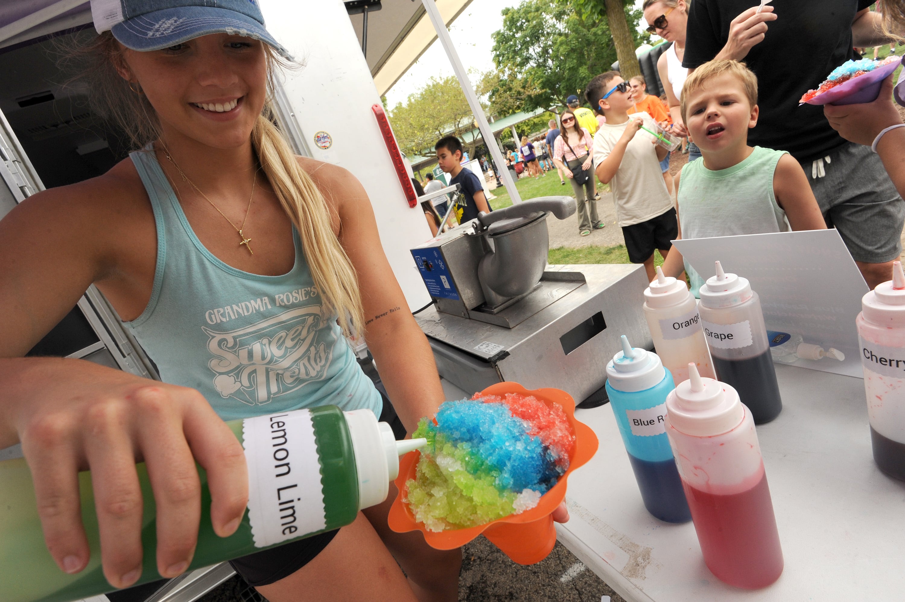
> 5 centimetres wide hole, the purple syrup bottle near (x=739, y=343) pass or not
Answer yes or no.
no
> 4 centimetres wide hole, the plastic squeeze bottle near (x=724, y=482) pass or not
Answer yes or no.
no
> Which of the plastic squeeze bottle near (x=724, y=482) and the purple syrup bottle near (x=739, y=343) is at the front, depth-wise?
the plastic squeeze bottle
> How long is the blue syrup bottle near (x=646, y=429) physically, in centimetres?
23.1 centimetres
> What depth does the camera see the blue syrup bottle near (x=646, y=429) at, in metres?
0.667 metres
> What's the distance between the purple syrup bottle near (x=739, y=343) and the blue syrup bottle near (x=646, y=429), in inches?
8.3 inches
